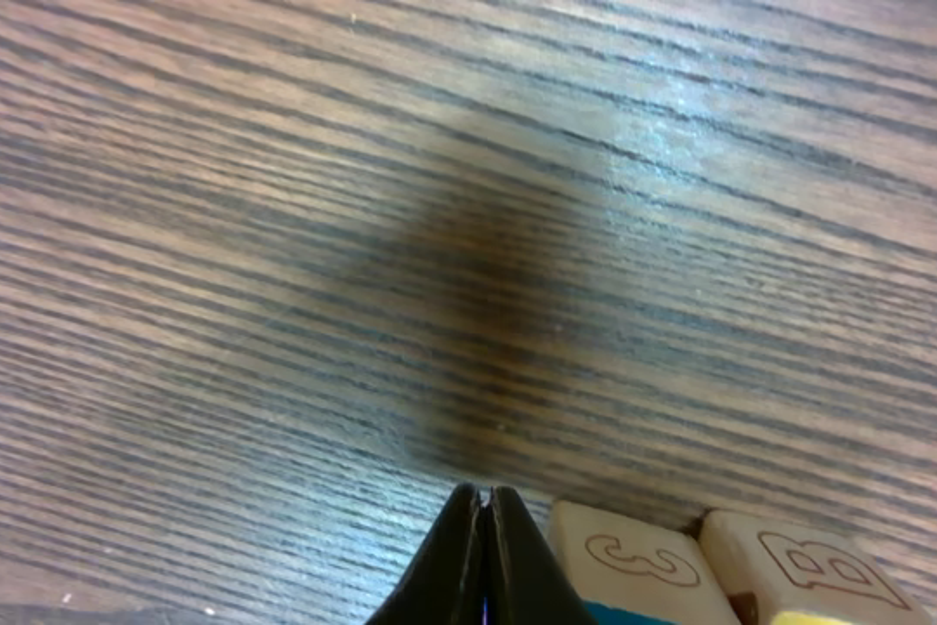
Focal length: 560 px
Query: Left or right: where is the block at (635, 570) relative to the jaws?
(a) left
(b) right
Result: (b) right
